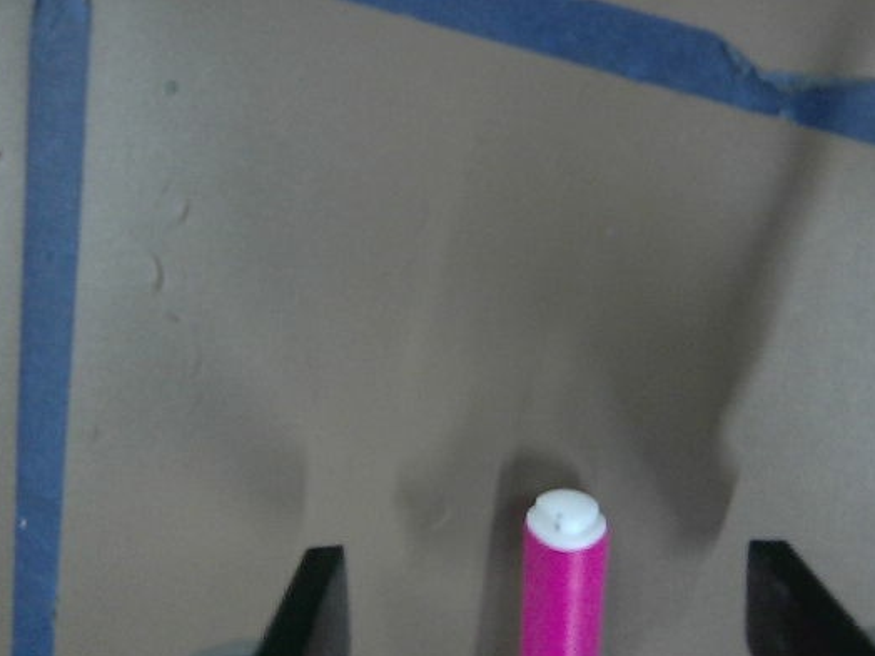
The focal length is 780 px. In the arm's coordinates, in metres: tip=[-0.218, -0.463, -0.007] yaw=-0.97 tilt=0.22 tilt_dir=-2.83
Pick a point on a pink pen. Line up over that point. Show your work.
Pink pen: pixel (566, 533)
Spot straight below the gripper: (543, 571)
Error right in the image ≈ 0.004 m
Error up in the image ≈ 0.017 m
Image right, in the arm's axes = (cos(yaw), sin(yaw)) = (cos(-0.97), sin(-0.97)) = (0.565, -0.825)
Image up, in the arm's axes = (-sin(yaw), cos(yaw)) = (0.825, 0.565)
Move = error right * image right + error up * image up = 0.004 * (0.565, -0.825) + 0.017 * (0.825, 0.565) = (0.016, 0.006) m
New position = tip + move = (-0.218, -0.463) + (0.016, 0.006) = (-0.202, -0.457) m
Distance to move = sqrt(0.016^2 + 0.006^2) = 0.017 m
Already lined up (within 0.02 m)? 0.017 < 0.02, so yes
